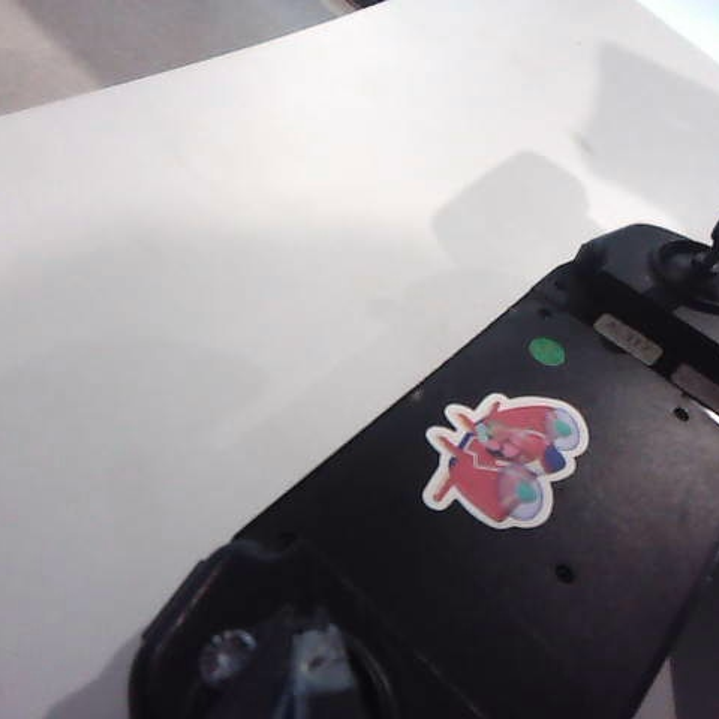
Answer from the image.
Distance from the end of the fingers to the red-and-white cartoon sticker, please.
8.7 centimetres away.
